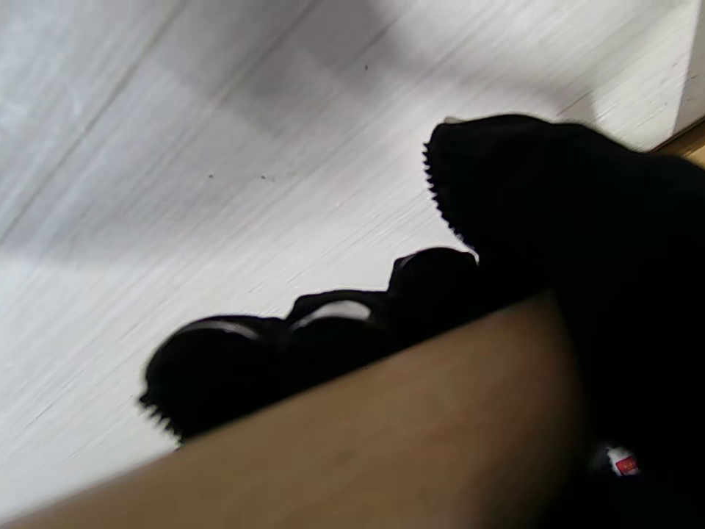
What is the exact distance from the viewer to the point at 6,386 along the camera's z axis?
190 millimetres

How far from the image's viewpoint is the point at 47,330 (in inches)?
6.38

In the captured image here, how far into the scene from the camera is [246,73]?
9.6 centimetres

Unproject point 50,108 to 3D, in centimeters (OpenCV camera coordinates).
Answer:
(-6.3, -3.3, 8.6)

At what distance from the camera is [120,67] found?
84 mm

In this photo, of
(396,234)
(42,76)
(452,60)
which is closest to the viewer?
(42,76)

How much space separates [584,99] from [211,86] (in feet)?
0.437

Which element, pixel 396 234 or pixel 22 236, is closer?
pixel 22 236

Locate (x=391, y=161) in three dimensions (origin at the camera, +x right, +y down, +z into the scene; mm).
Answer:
(14, -37, 144)

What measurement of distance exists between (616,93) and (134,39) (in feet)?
0.540

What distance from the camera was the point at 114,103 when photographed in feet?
0.297

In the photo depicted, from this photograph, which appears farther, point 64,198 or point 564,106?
point 564,106

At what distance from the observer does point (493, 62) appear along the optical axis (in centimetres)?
11.7

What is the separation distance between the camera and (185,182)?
119 millimetres

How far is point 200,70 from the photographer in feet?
0.299

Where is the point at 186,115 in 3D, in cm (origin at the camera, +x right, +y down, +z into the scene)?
(-4.0, -3.7, 10.0)

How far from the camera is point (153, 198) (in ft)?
0.392

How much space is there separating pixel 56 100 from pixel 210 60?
0.032 meters

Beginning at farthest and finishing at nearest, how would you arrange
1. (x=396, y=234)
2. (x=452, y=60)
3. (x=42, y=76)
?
(x=396, y=234) → (x=452, y=60) → (x=42, y=76)

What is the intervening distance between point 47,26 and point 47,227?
0.060 meters

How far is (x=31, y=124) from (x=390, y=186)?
109 millimetres

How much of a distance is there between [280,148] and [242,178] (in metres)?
0.016

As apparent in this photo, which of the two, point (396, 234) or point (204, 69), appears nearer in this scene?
point (204, 69)
